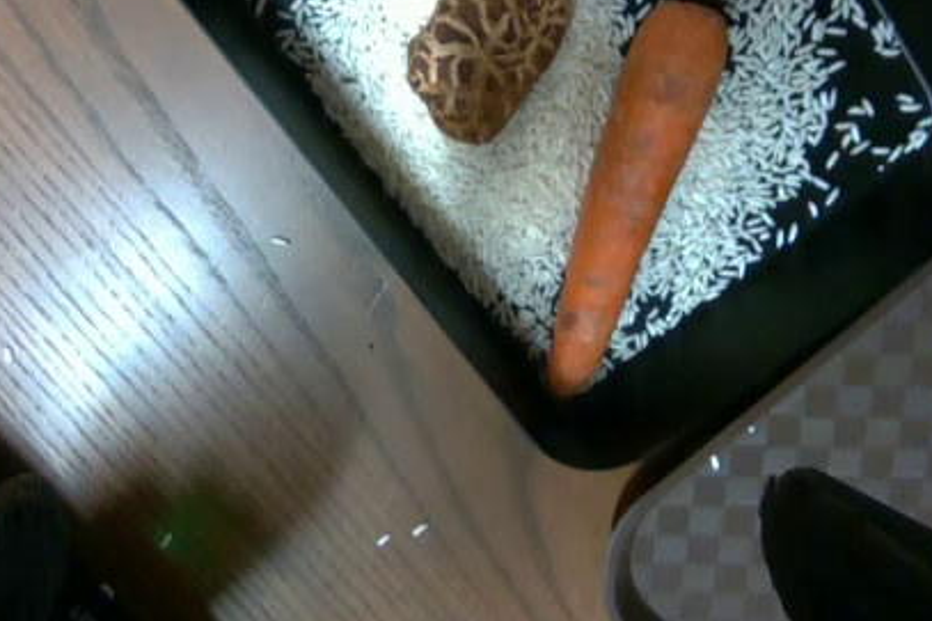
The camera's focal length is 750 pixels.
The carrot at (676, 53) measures 24 millimetres across.
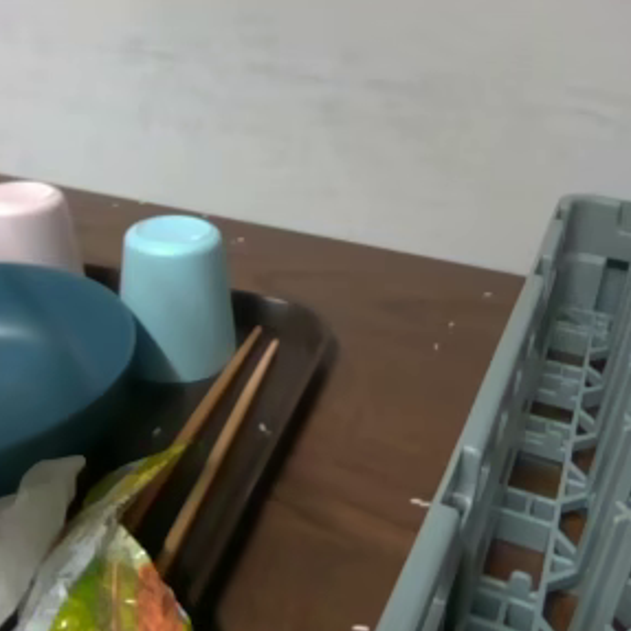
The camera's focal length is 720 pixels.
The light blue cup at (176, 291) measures 60 millimetres across.
